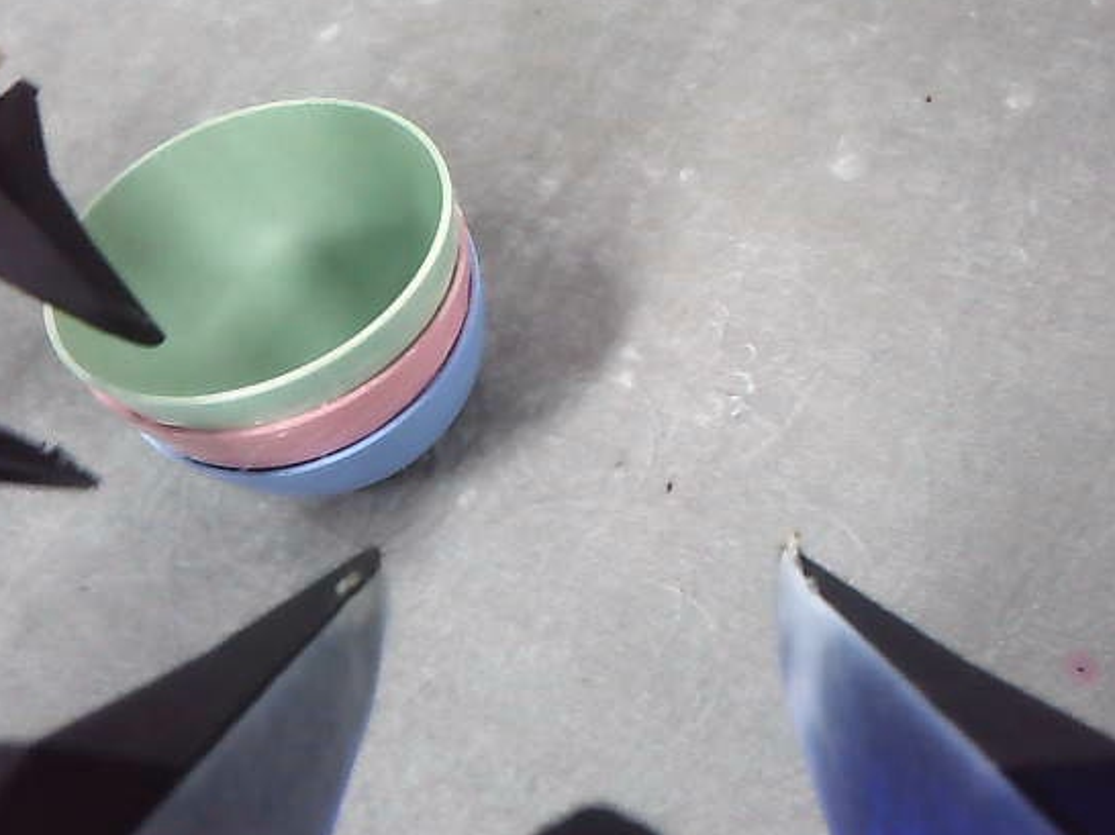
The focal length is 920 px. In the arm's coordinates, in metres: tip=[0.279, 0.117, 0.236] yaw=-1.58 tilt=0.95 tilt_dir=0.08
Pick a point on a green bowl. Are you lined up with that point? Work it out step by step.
Green bowl: pixel (282, 233)
Spot straight below the gripper: (655, 816)
Gap right in the image ≈ -0.150 m
Gap up in the image ≈ 0.226 m
Image right, in the arm's axes = (cos(yaw), sin(yaw)) = (cos(-1.58), sin(-1.58)) = (-0.009, -1.000)
Image up, in the arm's axes = (-sin(yaw), cos(yaw)) = (1.000, -0.009)
Move = gap right × image right + gap up × image up = -0.150 × (-0.009, -1.000) + 0.226 × (1.000, -0.009) = (0.227, 0.148) m
New position = tip + move = (0.279, 0.117) + (0.227, 0.148) = (0.506, 0.265) m
Distance to move = √(0.227² + 0.148²) = 0.271 m
Lined up (within 0.02 m)? 0.271 ≥ 0.02, so no
